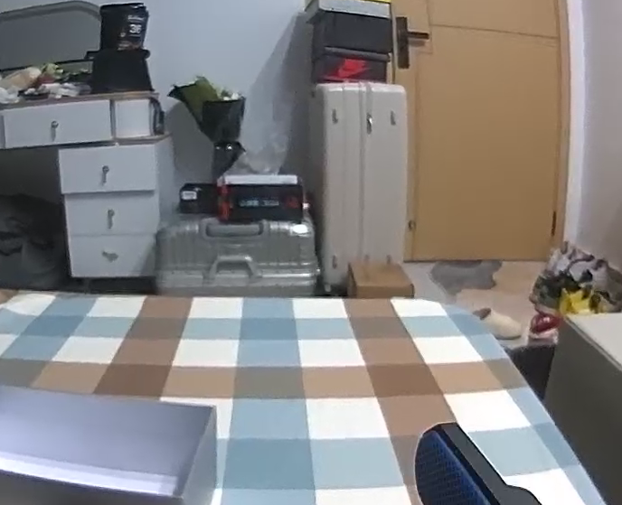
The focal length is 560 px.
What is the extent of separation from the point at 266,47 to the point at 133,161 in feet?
2.524

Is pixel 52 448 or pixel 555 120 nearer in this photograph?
pixel 52 448

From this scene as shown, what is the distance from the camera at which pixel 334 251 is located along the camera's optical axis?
6.014 feet

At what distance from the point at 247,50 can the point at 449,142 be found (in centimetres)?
92.6

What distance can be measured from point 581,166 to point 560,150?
0.420 feet

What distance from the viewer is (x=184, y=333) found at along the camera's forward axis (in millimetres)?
603

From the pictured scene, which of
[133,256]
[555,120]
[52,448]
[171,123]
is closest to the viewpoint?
[52,448]

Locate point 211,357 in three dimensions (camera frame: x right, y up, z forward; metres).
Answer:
(-0.099, -0.106, 0.551)

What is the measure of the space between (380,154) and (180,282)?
0.749 m

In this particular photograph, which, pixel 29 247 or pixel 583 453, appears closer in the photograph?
pixel 583 453

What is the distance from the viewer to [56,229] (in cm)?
196.9

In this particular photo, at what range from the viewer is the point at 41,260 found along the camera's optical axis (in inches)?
74.78

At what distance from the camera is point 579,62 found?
7.365 ft

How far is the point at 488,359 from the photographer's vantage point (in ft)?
1.842

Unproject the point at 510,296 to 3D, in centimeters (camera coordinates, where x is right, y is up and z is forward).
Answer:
(76.2, -16.0, 201.9)

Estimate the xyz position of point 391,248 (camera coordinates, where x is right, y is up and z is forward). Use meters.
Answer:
(0.273, 0.012, 1.863)

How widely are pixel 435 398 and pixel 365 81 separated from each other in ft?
5.022

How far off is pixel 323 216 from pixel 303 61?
0.733 meters

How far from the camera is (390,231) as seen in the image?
72.76 inches

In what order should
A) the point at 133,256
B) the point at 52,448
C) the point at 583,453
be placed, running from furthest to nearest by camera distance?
the point at 133,256
the point at 583,453
the point at 52,448

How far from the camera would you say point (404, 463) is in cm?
39.1

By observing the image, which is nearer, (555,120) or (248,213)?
(248,213)

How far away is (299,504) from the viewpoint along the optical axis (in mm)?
343
